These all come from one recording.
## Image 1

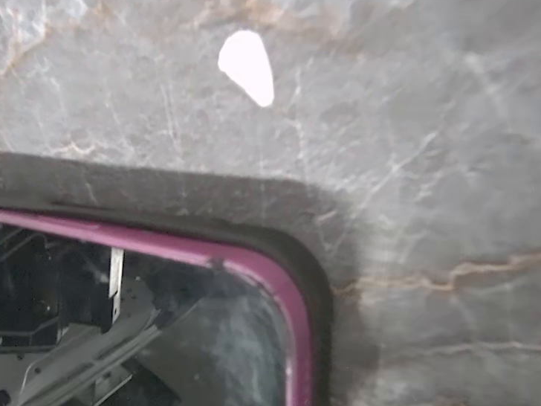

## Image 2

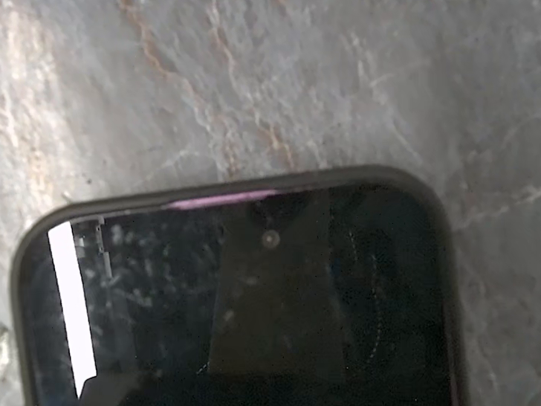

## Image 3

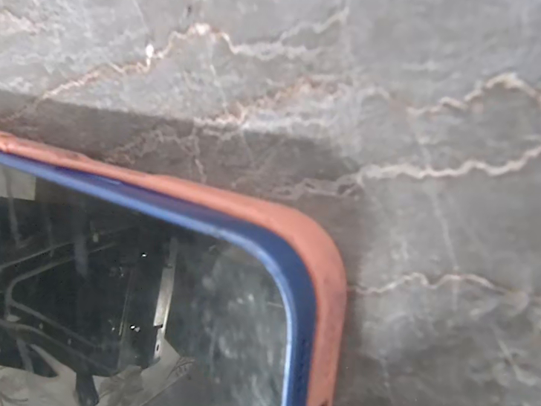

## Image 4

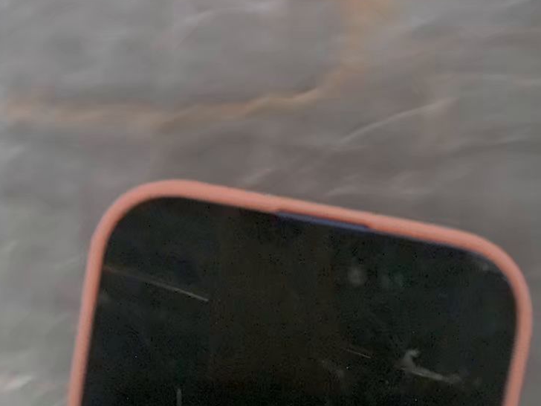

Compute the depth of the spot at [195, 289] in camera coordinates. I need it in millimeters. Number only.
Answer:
83
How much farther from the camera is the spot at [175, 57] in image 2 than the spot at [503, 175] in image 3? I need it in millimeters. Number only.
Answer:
20
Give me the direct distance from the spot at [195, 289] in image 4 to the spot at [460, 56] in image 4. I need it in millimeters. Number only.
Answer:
61
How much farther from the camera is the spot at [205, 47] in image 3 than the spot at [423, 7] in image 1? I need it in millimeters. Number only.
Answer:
21
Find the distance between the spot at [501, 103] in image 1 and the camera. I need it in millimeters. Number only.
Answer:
73
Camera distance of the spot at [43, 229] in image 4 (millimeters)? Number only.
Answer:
92
